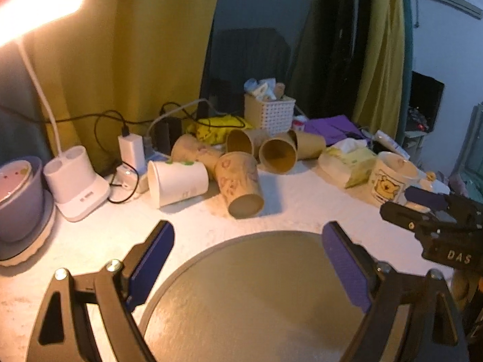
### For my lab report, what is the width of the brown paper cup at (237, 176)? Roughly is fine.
2 inches.

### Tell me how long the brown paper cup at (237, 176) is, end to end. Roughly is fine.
4 inches.

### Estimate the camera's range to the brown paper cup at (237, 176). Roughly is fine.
12 inches.

